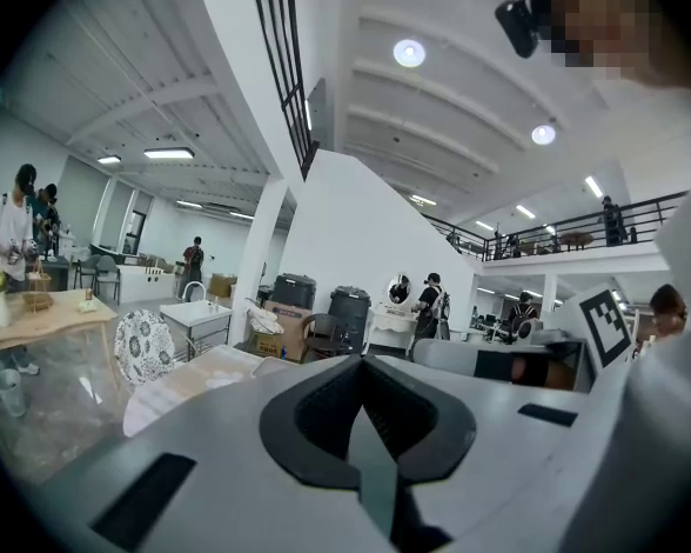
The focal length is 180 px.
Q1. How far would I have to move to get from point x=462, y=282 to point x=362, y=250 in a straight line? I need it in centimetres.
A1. 225.7

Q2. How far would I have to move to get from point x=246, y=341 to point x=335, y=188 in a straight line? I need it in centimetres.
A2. 294.5

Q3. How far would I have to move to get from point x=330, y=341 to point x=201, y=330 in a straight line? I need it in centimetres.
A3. 142.8

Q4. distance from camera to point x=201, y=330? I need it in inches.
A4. 57.1

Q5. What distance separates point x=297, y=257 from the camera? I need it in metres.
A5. 3.083

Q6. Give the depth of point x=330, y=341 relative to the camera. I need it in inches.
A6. 84.4

